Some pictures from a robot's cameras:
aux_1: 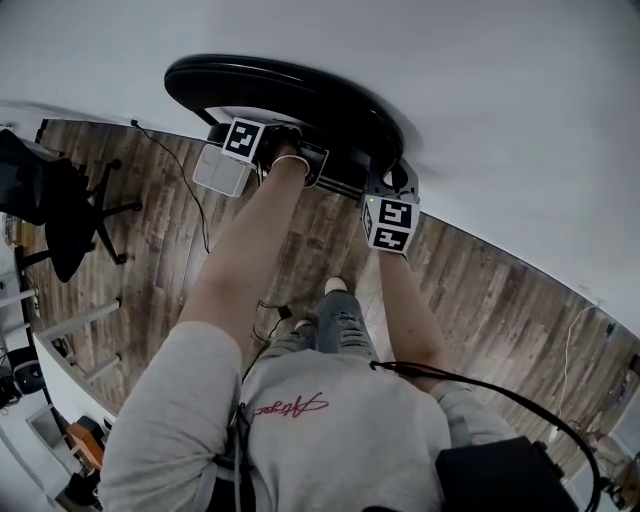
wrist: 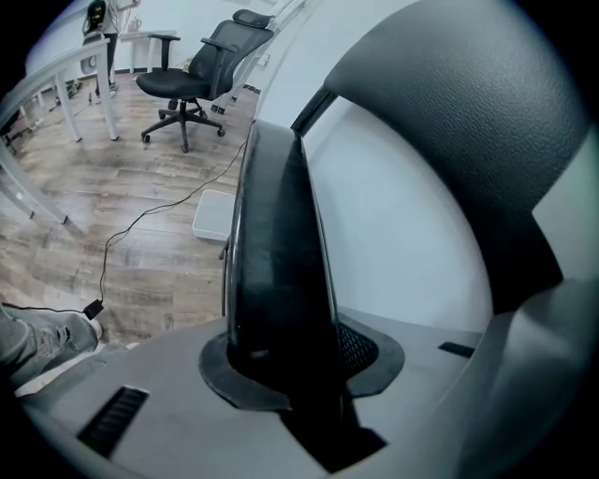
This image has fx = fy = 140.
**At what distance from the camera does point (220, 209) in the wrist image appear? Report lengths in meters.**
0.715 m

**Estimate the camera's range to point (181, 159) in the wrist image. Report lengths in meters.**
0.742 m

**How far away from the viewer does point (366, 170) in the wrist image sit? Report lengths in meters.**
0.103 m

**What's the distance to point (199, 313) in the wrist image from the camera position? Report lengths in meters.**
0.565 m

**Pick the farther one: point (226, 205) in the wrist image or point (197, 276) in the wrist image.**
point (226, 205) in the wrist image

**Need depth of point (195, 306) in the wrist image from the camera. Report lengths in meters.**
0.567 m

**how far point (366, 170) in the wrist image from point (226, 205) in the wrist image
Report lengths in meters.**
0.799 m

